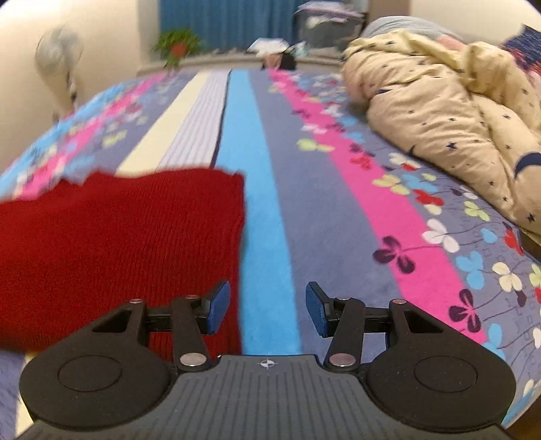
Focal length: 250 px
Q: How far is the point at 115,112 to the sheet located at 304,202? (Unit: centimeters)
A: around 83.9 centimeters
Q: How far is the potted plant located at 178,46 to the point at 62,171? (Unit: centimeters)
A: around 182.8 centimeters
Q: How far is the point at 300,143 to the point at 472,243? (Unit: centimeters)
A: around 40.1 centimeters
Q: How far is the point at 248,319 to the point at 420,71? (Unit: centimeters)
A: around 66.6 centimeters
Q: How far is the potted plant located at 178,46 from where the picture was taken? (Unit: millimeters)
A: around 1625 millimeters
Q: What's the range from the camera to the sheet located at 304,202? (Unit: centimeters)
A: around 36.3 centimeters
